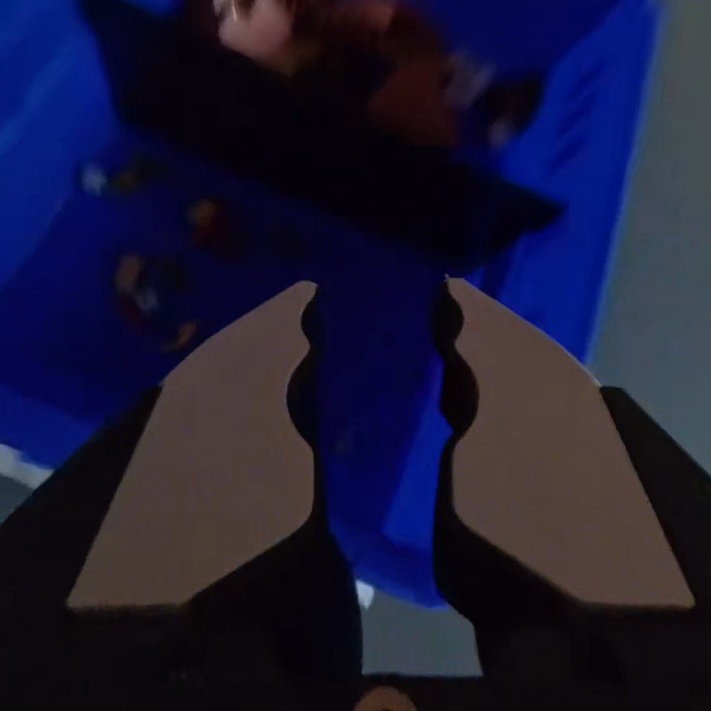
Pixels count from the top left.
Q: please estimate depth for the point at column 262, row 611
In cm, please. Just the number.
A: 7.1
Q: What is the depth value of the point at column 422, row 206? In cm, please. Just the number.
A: 25.0
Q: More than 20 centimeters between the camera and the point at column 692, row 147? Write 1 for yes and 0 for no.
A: 1
